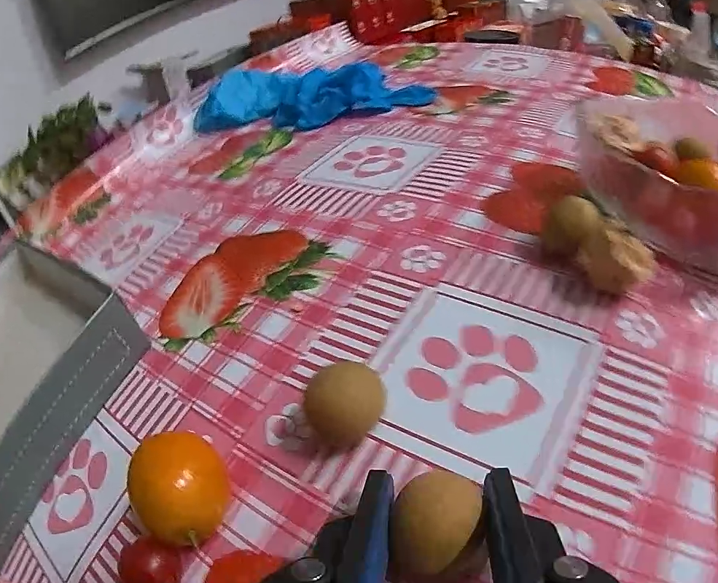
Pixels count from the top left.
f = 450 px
Input: Depth to pixel <541, 508>, please. Answer in m.
Output: 0.109 meters
Input: Please compute the straight-line distance between pixel <532, 483> and pixel <634, 15>. Answer in m.
Output: 1.072 meters
Input: Estimate the camera's range to pixel <592, 248>. Answer in m.
Output: 0.157 meters
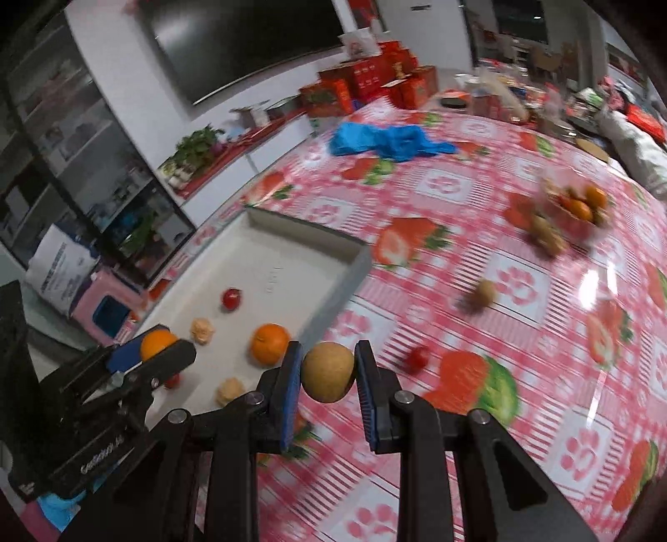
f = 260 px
Input: Depth to pixel <299, 90>, please. Answer in m.
Output: 1.515 meters
Input: Please compute the straight-line distance between pixel <380, 165> and pixel <156, 196>. Answer in m.
Output: 1.389 meters
Input: Estimate the camera's range to pixel <364, 356>. Answer in m.
Output: 0.104 meters
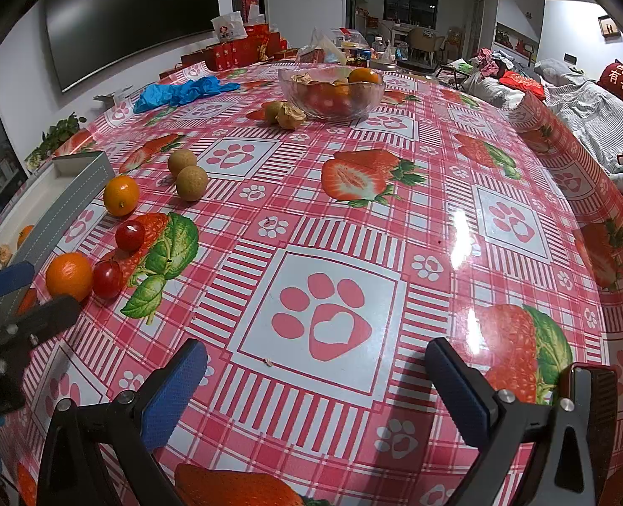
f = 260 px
Input: Depth to pixel <286, 365>, please. Answer in m.
Output: 0.107 meters
Input: Please compute the straight-line distance between pixel <342, 96> and pixel <405, 288>. Answer in m.
Output: 0.211 meters
Input: Estimate the camera's range to pixel <238, 309>. Answer in m.
Output: 0.125 meters
